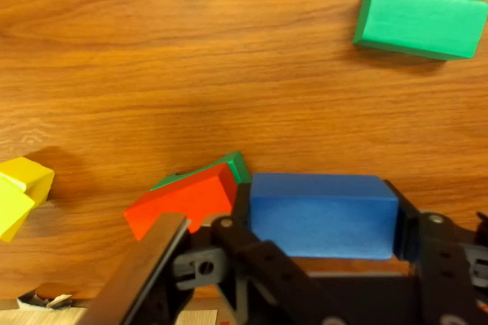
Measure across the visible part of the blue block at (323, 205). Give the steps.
Real span ≈ 3.9 cm
Edges: (322, 257), (324, 174)
Span in the image = √((324 - 322)² + (257 - 174)²) = 83 px
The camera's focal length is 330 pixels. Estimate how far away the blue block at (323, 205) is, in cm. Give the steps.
Depth = focal length × real span / span in the image = 330 × 3.9 / 83 = 15.5 cm
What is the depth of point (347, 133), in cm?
22.5
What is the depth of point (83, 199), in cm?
25.7
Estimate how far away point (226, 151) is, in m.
0.24
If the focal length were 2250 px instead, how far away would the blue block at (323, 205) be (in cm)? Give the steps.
Depth = focal length × real span / span in the image = 2250 × 3.9 / 83 = 105.7 cm
